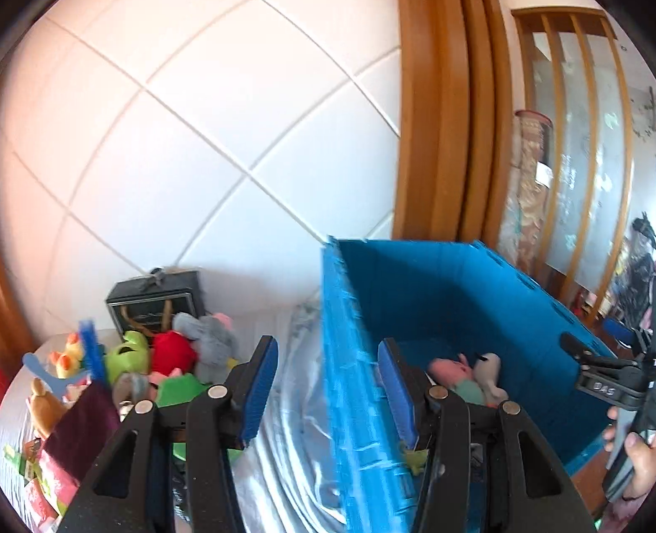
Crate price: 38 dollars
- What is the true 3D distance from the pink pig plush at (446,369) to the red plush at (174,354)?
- 57.0 cm
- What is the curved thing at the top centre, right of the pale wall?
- It is brown wooden trim with vertical grooves.
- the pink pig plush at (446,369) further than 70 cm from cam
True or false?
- False
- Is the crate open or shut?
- Open at the top
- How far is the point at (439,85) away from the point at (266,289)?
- 81.4 cm
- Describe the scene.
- Black gripper jaws with blue pads reach toward a pile of colourful soft toys on the left and a blue plastic crate on the right. A pale wall with a diamond pattern stands behind them, next to curved wooden trim. At the right edge, a hand is holding another black device.
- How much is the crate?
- 38 dollars
